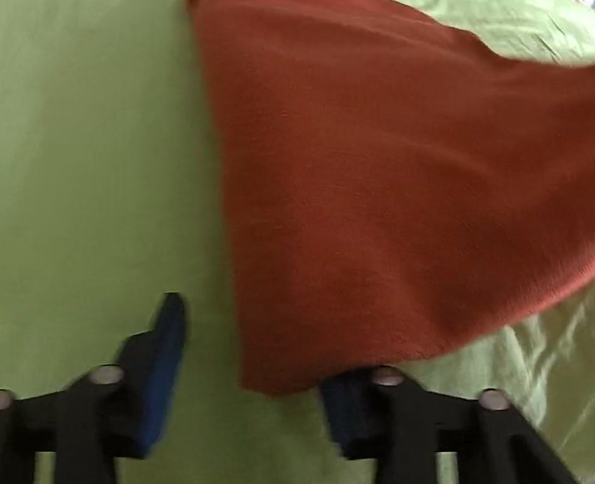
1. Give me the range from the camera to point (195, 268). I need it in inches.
6 in
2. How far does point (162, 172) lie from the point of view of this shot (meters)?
0.18 m
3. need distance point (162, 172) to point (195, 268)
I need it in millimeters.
58 mm
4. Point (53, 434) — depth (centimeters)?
6 cm
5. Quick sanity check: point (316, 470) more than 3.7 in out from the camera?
Yes
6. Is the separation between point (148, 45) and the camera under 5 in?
No
